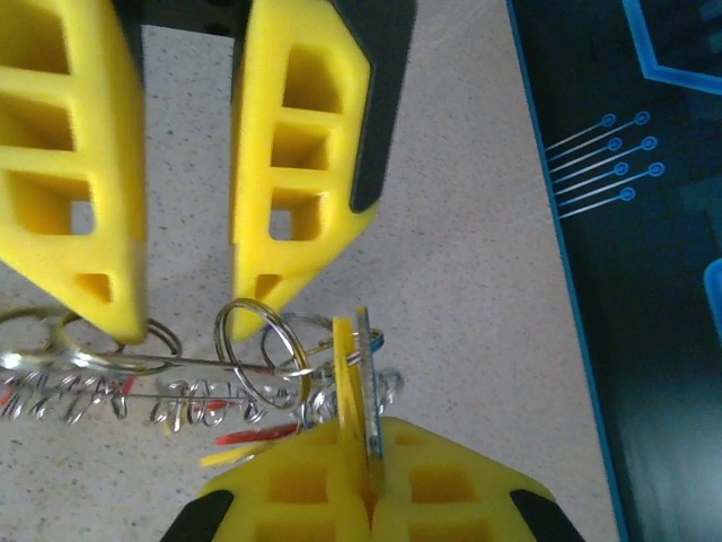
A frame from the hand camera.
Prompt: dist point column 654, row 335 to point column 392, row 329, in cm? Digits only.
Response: 37.7

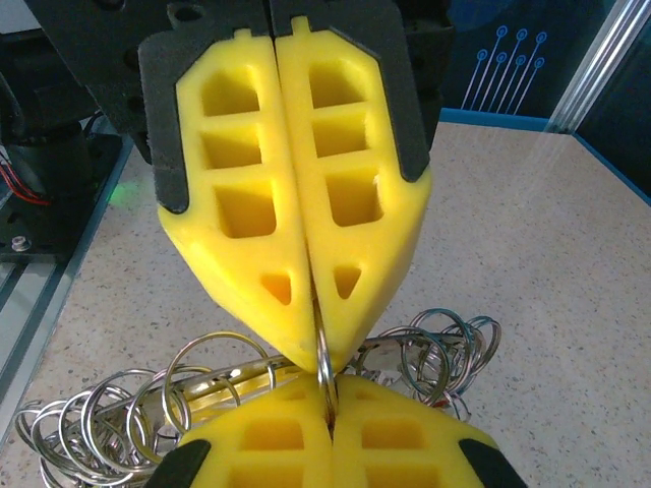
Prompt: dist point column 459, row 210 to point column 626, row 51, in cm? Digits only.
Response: 47.2

